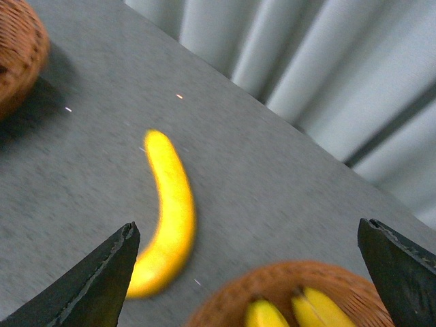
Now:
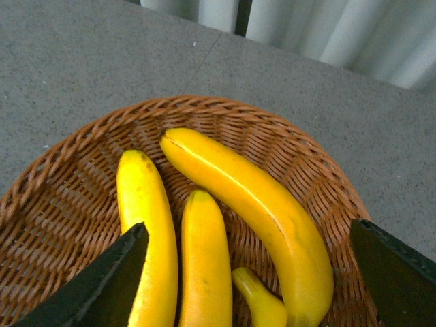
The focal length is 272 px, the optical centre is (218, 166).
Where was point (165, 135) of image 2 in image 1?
[304, 297]
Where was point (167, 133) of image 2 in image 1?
[308, 297]
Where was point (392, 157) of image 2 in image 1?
out of view
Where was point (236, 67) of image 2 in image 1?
[347, 204]
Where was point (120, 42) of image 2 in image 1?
[247, 142]
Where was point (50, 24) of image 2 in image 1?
[189, 102]
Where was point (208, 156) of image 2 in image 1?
out of view
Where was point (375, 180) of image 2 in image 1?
out of view
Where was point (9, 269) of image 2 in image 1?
out of view
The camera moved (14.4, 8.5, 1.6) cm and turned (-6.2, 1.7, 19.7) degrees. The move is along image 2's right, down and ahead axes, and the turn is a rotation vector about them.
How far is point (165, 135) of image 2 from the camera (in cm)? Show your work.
Match in image 1: (304, 297)
Lens distortion: small
Corrected for the turn = (304, 297) rotated by (6.2, -1.7, -19.7) degrees = (325, 229)
Parallax in x = 325 - 165 = 160 px
Pixels from centre = 325 - 218 = 107 px
Depth = (focal length * move right - pixels from centre * move ahead) / parallax = (272 * 14.4 - 107 * 1.6) / 160 = (3916.8 - 171.2) / 160 = 3745.6 / 160 = 23.4 cm
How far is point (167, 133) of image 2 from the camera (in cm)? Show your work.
Match in image 1: (308, 297)
Lens distortion: small
Corrected for the turn = (308, 297) rotated by (6.2, -1.7, -19.7) degrees = (328, 228)
Parallax in x = 328 - 167 = 161 px
Pixels from centre = 328 - 218 = 110 px
Depth = (focal length * move right - pixels from centre * move ahead) / parallax = (272 * 14.4 - 110 * 1.6) / 161 = (3916.8 - 176) / 161 = 3740.8 / 161 = 23.2 cm
